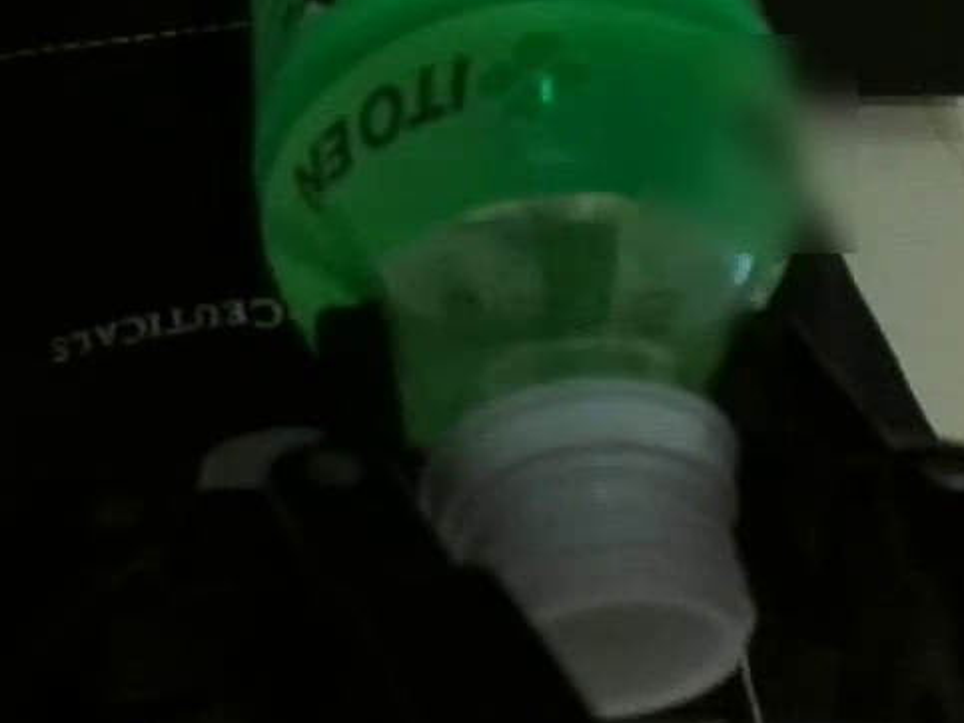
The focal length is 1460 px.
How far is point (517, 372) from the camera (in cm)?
15.6
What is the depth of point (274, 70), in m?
0.182
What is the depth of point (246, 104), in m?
0.359
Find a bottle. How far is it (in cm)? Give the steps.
Location: (523, 92)
Endpoints: (257, 125), (791, 107)
Apparent size = sqrt((791 - 257)^2 + (125 - 107)^2) = 534 px
Physical size: about 6.3 cm
Depth = focal length * physical size / apparent size = 1460 * 6.3 / 534 = 17.2 cm
